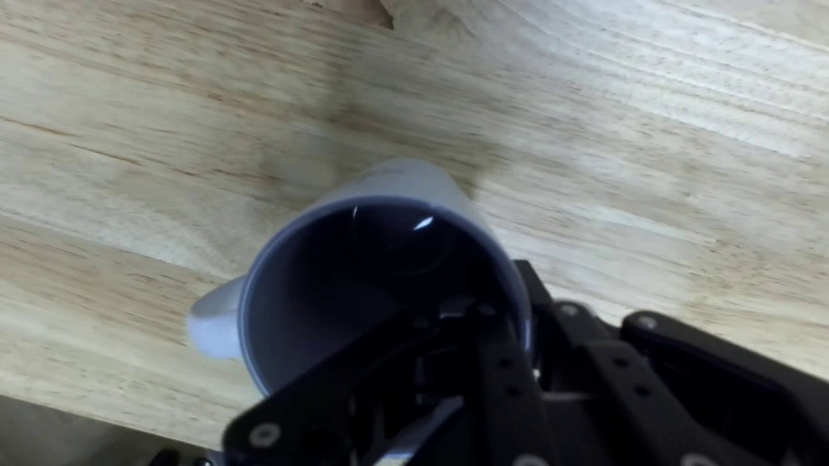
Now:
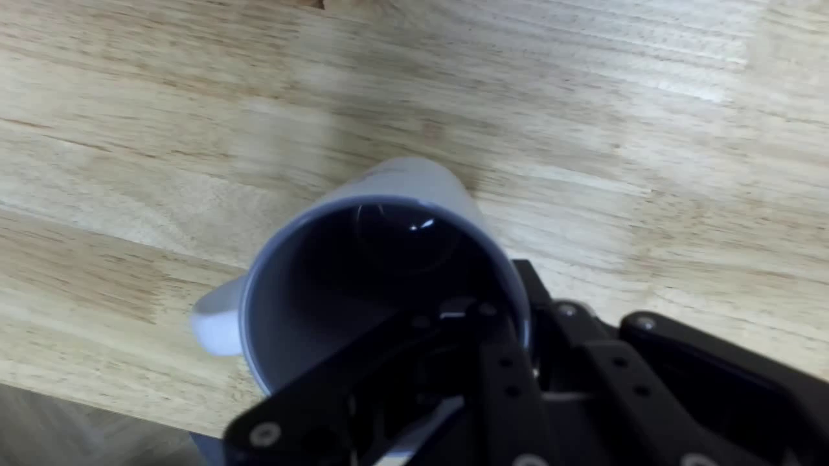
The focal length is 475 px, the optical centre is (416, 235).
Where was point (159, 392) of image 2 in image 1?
[187, 413]
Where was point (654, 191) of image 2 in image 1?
[718, 241]
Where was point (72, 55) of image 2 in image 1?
[103, 58]
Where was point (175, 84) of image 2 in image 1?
[221, 99]
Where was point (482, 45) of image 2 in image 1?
[561, 81]
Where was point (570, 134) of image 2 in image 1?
[641, 179]
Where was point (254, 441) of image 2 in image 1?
on the gripper
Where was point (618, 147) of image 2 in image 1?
[688, 196]
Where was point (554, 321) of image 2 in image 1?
on the gripper
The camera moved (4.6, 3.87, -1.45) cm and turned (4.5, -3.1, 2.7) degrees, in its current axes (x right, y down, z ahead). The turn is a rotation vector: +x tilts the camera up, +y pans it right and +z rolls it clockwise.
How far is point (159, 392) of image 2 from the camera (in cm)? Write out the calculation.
Match in image 1: (187, 413)
Lens distortion: small
With the camera's turn undone = (187, 413) rotated by (-4.5, 3.1, -2.7) degrees = (220, 462)
Parallax in y = 462 - 392 = 70 px
Pixels from centre = 462 - 235 = 227 px
Depth = (focal length * move down - pixels from centre * move ahead) / parallax = (475 * 3.87 - 227 * (-1.45)) / 70 = (1838.25 - (-329.15)) / 70 = 2167.4 / 70 = 31.0 cm
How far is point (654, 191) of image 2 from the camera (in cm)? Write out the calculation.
Match in image 1: (718, 241)
Lens distortion: small
With the camera's turn undone = (718, 241) rotated by (-4.5, 3.1, -2.7) degrees = (757, 264)
Parallax in x = 757 - 654 = 103 px
Pixels from centre = 757 - 416 = 341 px
Depth = (focal length * move right - pixels from centre * move ahead) / parallax = (475 * 4.6 - 341 * (-1.45)) / 103 = (2185 - (-494.45)) / 103 = 2679.45 / 103 = 26.0 cm
